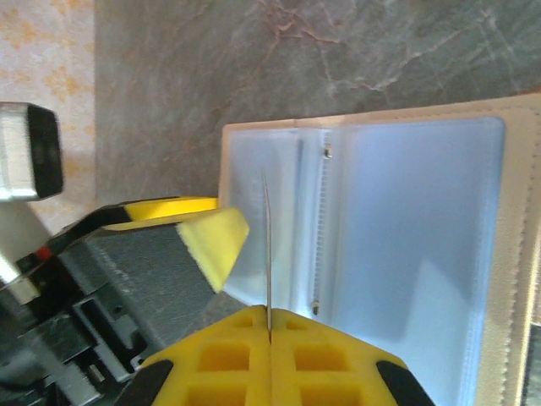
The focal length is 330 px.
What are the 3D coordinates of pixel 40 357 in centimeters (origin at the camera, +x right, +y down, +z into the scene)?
(-9.2, 6.2, 12.9)

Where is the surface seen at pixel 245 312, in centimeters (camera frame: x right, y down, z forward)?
(-0.7, 2.9, 8.6)

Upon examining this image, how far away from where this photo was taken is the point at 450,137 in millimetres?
109

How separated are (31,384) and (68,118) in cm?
53.2

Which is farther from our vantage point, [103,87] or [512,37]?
[103,87]

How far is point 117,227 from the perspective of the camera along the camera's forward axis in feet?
0.456

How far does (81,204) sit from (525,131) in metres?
0.650

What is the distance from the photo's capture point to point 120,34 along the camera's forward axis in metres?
0.401

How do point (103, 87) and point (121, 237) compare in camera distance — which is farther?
point (103, 87)

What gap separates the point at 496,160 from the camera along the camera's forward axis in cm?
9.9

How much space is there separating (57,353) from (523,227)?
0.171m

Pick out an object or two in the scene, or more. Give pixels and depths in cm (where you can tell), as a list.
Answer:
- credit card [268,245]
- card holder [414,237]: 11.7 cm

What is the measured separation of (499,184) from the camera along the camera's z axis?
9.9 centimetres

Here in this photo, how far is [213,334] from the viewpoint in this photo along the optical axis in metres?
0.074

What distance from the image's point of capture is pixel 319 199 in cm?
14.5

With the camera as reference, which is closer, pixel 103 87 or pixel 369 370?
pixel 369 370

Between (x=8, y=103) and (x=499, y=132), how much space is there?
18.6cm

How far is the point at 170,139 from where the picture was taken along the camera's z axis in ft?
0.944
